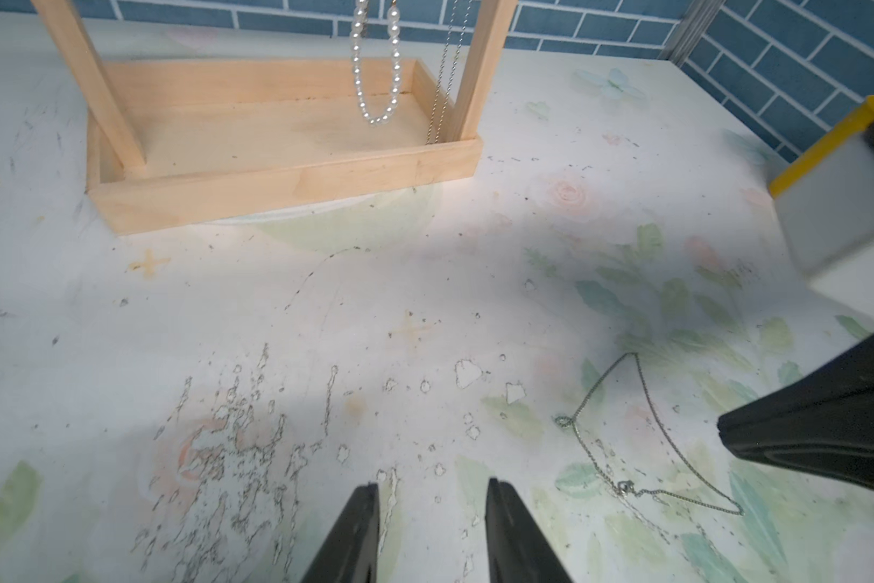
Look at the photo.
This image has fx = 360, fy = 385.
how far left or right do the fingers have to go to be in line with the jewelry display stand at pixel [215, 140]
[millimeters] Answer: Left by 189 millimeters
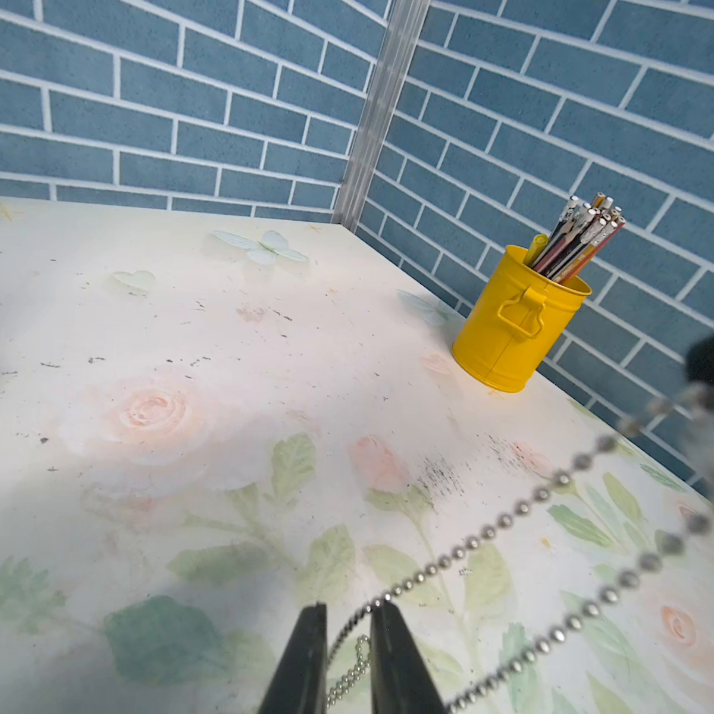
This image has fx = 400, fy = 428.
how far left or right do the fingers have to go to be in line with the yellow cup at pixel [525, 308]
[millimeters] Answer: Right by 166 millimeters
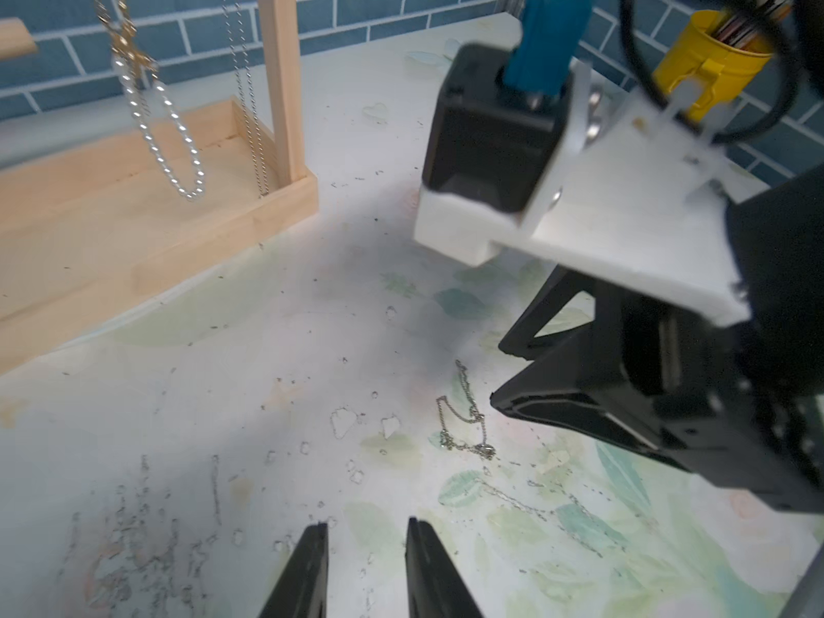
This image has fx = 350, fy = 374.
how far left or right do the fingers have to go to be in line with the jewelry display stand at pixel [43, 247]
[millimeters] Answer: Left by 274 millimeters
